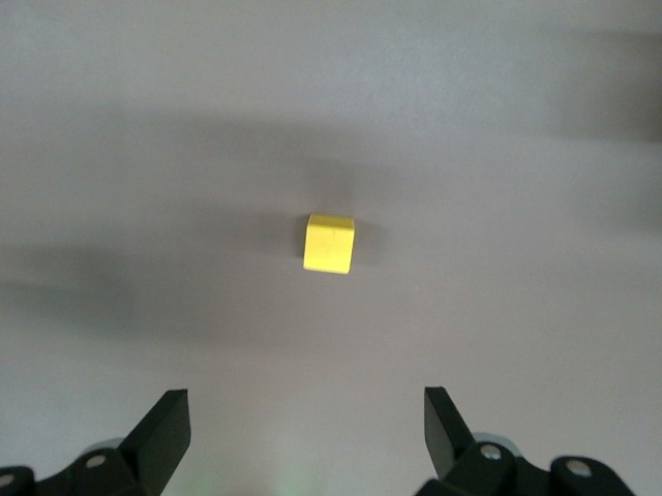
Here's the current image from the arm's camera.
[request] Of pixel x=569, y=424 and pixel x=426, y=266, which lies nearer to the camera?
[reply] pixel x=426, y=266
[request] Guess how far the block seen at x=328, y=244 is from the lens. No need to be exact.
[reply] 42 centimetres
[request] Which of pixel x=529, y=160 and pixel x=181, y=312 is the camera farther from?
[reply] pixel x=181, y=312
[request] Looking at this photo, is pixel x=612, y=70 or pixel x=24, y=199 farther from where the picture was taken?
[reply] pixel x=24, y=199
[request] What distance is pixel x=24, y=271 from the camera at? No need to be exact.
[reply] 50 centimetres
